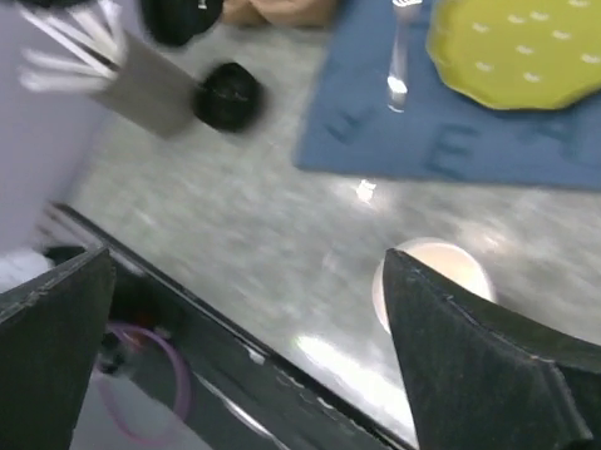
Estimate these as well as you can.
My fingers vs the blue cloth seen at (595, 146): how far apart, left to right, in cm? Use signs: + is right.
28.9
Distance the end effector must still advance to draw level with the blue cloth, in cm?
22.6
